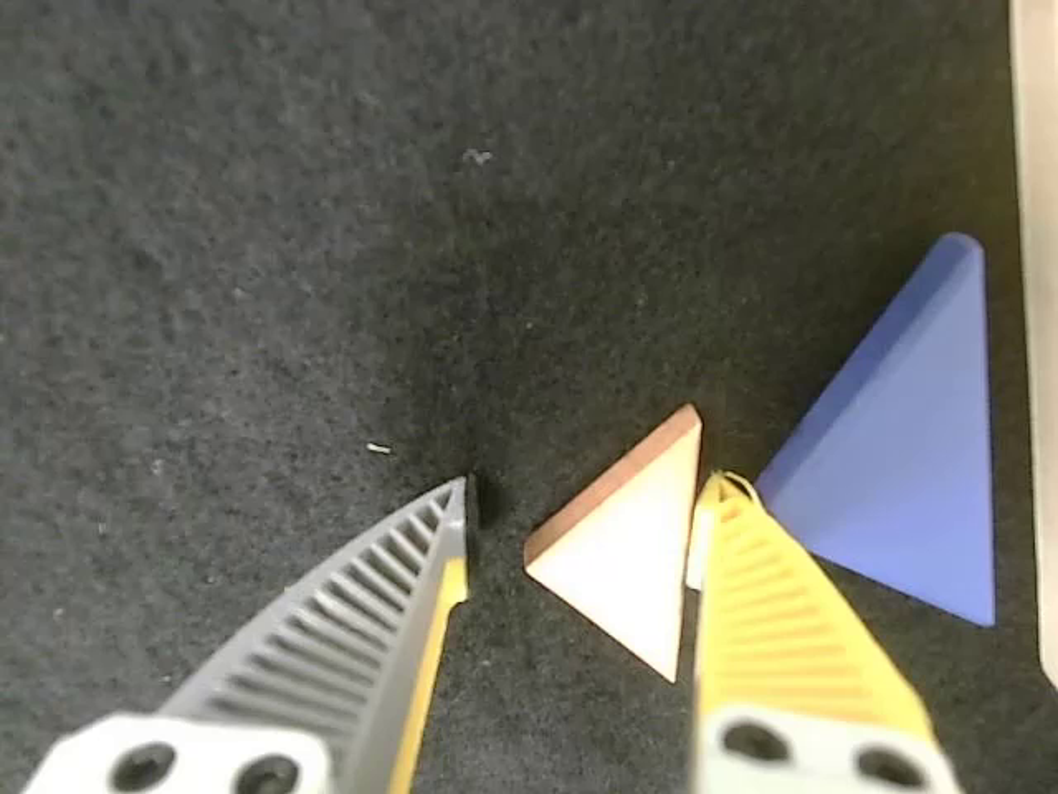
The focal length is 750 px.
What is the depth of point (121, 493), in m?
0.11
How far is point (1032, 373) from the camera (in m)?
0.11
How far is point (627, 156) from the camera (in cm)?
9.3
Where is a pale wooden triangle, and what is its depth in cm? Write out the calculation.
Position in the image: (624, 548)
Endpoints: (540, 529), (687, 544)
Size in the image = √((687 - 540)² + (544 - 529)²) = 148 px
True size ≈ 2.3 cm
Distance = focal length × true size / size in the image = 750 × 2.3 / 148 = 11.7 cm
